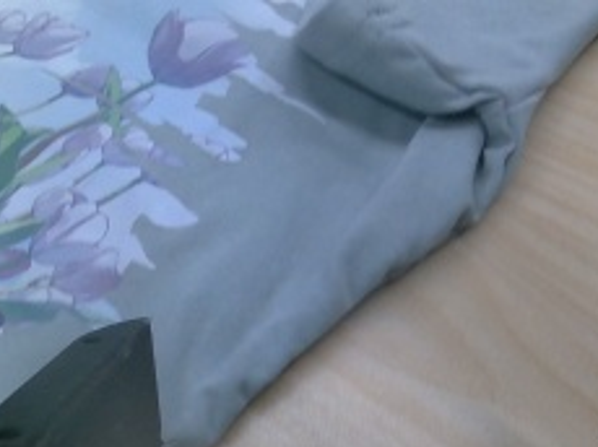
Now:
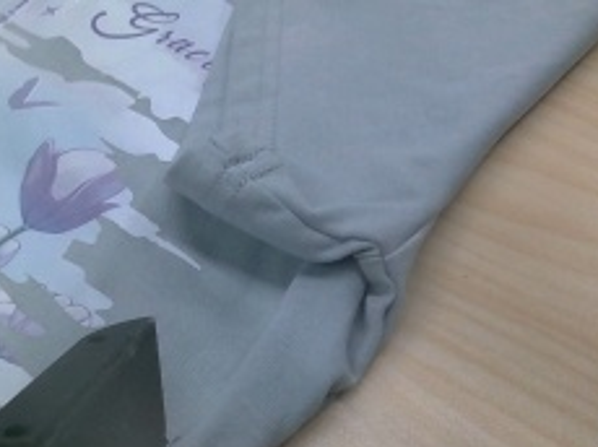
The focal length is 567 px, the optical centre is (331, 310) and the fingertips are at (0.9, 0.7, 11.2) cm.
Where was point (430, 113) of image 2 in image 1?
[533, 8]
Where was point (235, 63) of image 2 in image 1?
out of view
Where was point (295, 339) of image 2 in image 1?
[425, 174]
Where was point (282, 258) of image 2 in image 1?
[401, 119]
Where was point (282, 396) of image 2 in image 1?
[419, 214]
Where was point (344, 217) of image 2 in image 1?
[472, 70]
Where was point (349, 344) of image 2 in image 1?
[474, 183]
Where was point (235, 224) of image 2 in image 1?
[362, 80]
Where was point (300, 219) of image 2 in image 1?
[433, 68]
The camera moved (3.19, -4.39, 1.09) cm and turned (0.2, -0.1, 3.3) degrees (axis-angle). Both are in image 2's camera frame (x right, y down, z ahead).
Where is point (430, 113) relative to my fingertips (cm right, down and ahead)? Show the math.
Match in image 1: (533, 8)
Lens distortion: small
With the camera's turn undone = (533, 8) rotated by (-0.2, 0.1, -3.3) degrees = (516, -1)
Parallax in y = -1 − 113 = -114 px
Pixels from centre = -1 − 310 = -311 px
Depth = (focal length × move down − pixels from centre × move ahead) / parallax = (567 × (-4.39) − (-311) × 1.09) / (-114) = (-2489.13 − (-338.99)) / (-114) = -2150.14 / (-114) = 18.9 cm
Right of the camera = (x − centre x) × depth / focal length = (430 − 331) × 18.9 / 567 = 3.3 cm
Down from the camera = (y − centre y) × depth / focal length = (113 − 310) × 18.9 / 567 = -6.6 cm
From the fingertips = (right, down, depth) − fingertips = (3.3, -6.6, 18.9) − (0.9, 0.7, 11.2) = (2.4, -7.3, 7.7) cm
Between the fingers? no
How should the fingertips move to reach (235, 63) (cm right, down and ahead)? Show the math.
Match in image 1: out of view, so can't triangulate
Depth by eye ≈ 20.7 cm
Right of the camera = (x − centre x) × depth / focal length = (235 − 331) × 20.7 / 567 = -3.5 cm
Down from the camera = (y − centre y) × depth / focal length = (63 − 310) × 20.7 / 567 = -9.0 cm
From the fingertips = (right, down, depth) − fingertips = (-3.5, -9.0, 20.7) − (0.9, 0.7, 11.2) = (-4.4, -9.7, 9.5) cm
Between the fingers? no
